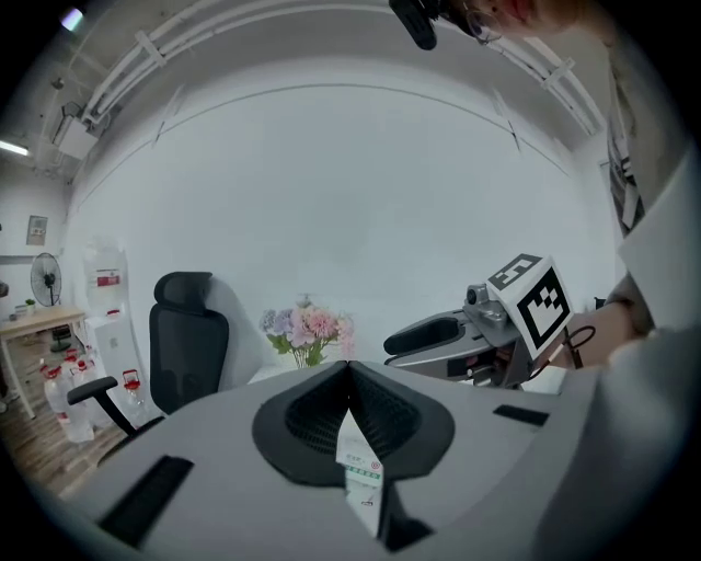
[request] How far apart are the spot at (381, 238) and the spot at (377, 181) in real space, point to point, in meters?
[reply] about 0.230 meters
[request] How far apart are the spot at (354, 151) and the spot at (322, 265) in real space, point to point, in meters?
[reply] about 0.485 meters
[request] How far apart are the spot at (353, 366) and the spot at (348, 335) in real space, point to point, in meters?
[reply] about 0.238 meters
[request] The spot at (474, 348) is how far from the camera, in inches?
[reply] about 4.5 inches
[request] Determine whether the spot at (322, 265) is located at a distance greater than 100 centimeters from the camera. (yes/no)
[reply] no
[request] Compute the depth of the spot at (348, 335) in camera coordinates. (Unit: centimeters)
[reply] about 33.0 centimeters
